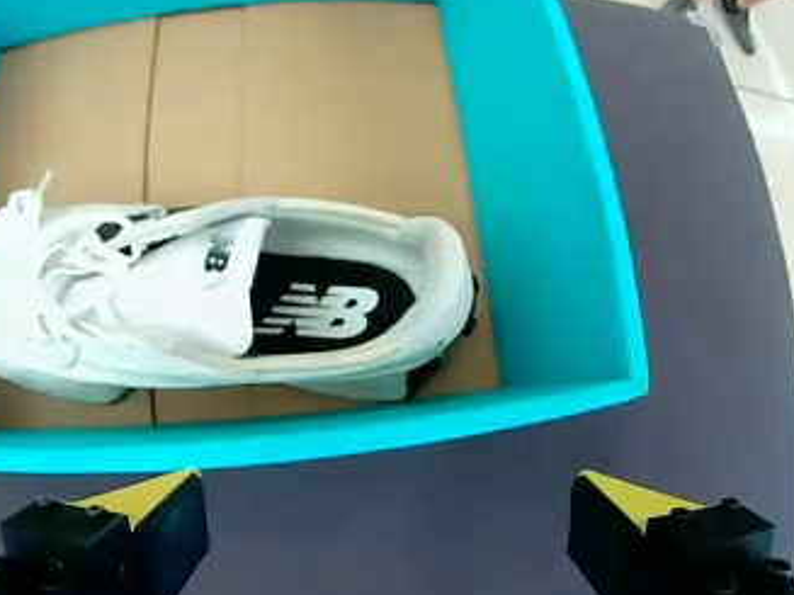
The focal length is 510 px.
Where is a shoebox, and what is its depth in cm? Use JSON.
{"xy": [312, 25], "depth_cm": 32.6}
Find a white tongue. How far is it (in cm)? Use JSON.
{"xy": [188, 292], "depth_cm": 18.6}
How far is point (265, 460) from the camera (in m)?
0.150
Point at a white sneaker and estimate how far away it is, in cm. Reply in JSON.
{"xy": [326, 297], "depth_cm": 25.5}
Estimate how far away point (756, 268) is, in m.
0.370
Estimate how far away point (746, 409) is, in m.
0.341
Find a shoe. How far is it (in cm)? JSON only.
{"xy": [736, 18], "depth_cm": 147.4}
